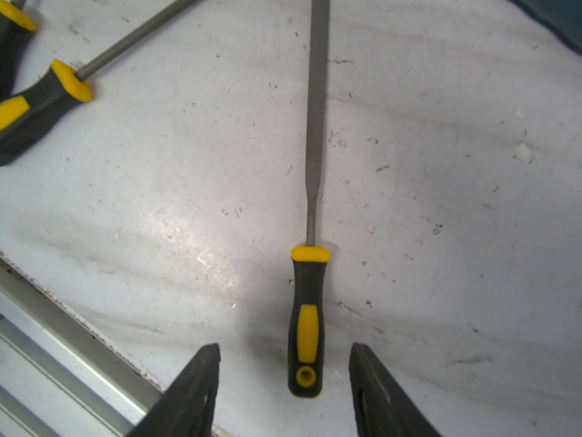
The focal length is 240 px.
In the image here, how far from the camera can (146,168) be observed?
115mm

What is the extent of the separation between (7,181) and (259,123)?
0.420ft

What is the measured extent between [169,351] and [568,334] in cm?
18.4

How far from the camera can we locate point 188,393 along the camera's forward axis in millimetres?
67

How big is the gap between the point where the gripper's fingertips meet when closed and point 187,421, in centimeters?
4.0

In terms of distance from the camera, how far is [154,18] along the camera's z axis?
11.1cm

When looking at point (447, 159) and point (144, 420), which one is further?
point (447, 159)

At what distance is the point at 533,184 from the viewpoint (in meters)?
0.11

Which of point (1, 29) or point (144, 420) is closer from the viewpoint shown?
point (144, 420)

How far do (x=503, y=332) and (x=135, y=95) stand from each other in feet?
0.65

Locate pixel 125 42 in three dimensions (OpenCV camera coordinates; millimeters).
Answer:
(-77, -76, 112)

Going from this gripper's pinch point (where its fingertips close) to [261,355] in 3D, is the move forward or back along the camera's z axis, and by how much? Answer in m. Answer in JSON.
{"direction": "forward", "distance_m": 0.022}

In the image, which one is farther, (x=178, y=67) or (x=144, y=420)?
(x=178, y=67)

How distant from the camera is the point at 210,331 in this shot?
117 millimetres

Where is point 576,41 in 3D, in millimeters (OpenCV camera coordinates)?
(120, -70, 106)

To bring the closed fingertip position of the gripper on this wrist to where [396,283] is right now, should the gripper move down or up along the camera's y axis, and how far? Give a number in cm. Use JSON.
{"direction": "up", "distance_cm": 2.3}

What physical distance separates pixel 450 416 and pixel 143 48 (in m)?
0.21

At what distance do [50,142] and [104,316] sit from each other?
8.4 cm

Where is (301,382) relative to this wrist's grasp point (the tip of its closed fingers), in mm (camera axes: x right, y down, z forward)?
(6, 13, 7)

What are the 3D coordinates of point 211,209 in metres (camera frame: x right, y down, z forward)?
(-0.038, -0.004, 0.115)

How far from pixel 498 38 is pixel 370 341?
0.14 m

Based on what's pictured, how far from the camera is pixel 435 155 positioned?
4.37 inches

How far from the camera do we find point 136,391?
0.393 ft

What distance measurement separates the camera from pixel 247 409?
0.387 ft

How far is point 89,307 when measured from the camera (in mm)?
119
